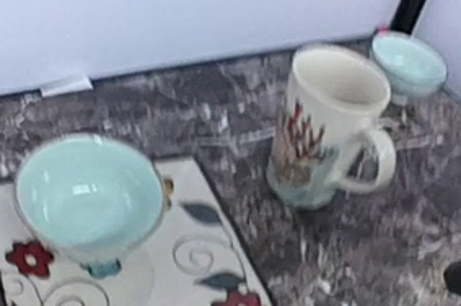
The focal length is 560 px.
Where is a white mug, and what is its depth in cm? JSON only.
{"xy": [341, 119], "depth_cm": 47.1}
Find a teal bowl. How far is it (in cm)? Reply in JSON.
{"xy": [416, 70], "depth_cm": 74.9}
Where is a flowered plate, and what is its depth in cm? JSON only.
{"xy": [184, 303], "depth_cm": 42.0}
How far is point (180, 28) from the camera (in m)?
0.688
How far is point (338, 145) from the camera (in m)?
0.492
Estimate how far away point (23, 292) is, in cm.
37.6
